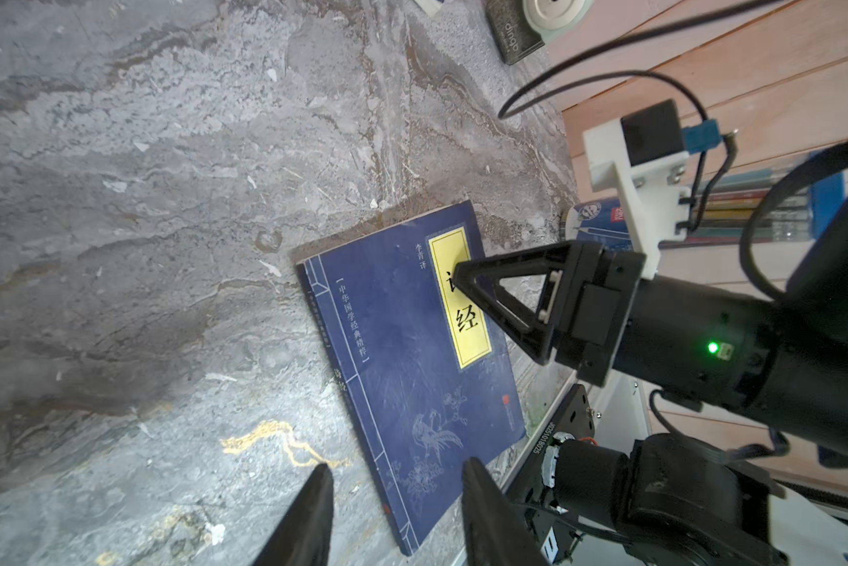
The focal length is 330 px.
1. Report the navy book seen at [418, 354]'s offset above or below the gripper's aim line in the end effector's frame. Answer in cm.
It's 4.8 centimetres down.
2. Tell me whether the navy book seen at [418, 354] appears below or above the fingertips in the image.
The navy book seen at [418, 354] appears above the fingertips in the image.
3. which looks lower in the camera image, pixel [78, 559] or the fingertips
Pixel [78, 559] is lower in the camera image.
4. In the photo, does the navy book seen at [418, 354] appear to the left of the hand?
No.
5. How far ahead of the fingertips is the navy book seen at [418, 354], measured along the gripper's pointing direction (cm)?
Something like 11.3 centimetres.
